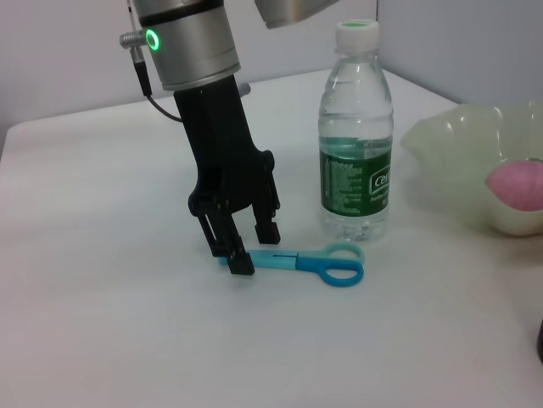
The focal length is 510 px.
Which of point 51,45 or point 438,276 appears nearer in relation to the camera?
point 438,276

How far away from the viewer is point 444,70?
73.7 cm

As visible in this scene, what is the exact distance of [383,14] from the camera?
2.826ft

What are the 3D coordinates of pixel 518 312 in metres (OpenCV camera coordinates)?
(0.170, 0.075, 0.365)

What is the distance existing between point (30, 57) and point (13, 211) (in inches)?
11.89

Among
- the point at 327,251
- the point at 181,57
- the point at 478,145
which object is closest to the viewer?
the point at 181,57

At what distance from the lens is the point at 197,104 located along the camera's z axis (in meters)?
0.335

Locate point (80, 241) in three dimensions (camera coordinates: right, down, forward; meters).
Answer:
(-0.183, 0.034, 0.479)

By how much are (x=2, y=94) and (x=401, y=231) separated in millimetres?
608

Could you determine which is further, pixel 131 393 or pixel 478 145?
pixel 478 145

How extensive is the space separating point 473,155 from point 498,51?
0.168m

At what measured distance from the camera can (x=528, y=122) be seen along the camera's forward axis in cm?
53.8

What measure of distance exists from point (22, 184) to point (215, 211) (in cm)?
34.0

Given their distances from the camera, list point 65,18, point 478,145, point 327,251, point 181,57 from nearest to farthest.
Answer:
point 181,57 → point 327,251 → point 478,145 → point 65,18

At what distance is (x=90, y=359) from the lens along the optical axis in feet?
1.157

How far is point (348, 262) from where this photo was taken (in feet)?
1.378

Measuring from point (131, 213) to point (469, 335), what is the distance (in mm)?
333

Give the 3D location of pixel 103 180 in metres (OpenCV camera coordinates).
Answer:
(-0.197, -0.028, 0.585)

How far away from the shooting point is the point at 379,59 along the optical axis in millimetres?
907

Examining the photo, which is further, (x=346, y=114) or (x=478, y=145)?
(x=478, y=145)

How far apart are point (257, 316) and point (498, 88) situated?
0.451 m

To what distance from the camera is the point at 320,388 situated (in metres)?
0.319

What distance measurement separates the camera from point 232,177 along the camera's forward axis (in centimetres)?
36.3
